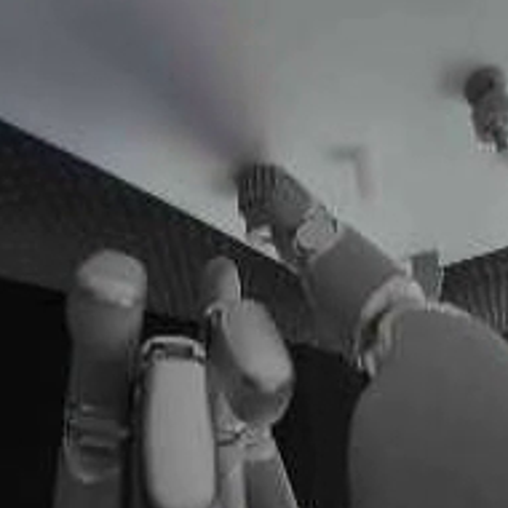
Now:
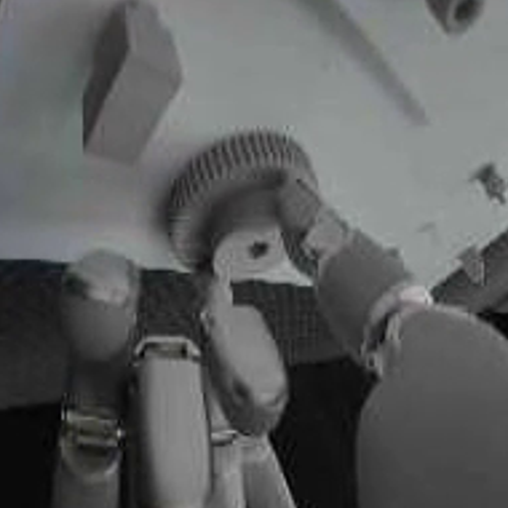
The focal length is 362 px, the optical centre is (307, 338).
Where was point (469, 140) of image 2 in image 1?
out of view
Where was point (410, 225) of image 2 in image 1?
[316, 133]
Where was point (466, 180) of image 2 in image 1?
[439, 82]
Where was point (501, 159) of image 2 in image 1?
out of view
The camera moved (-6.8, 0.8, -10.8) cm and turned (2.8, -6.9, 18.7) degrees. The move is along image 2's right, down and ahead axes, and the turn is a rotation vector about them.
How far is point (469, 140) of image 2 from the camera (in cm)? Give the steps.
Match in image 1: out of view, so can't triangulate
Depth ≈ 16.7 cm
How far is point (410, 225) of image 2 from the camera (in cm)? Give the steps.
Match in image 1: (316, 133)
Lens distortion: too large to triangulate
Depth ≈ 22.9 cm
